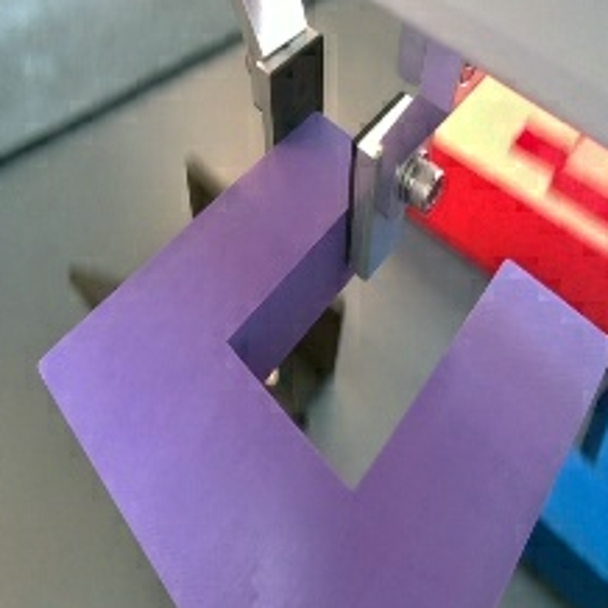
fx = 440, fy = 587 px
the point at column 132, row 129 vs the point at column 517, row 104 closest	the point at column 517, row 104
closer: the point at column 355, row 71 or the point at column 436, row 255	the point at column 436, row 255
the point at column 87, row 598 z-depth	18.7 cm
closer to camera (the point at column 330, row 110 vs the point at column 503, row 341)	the point at column 503, row 341
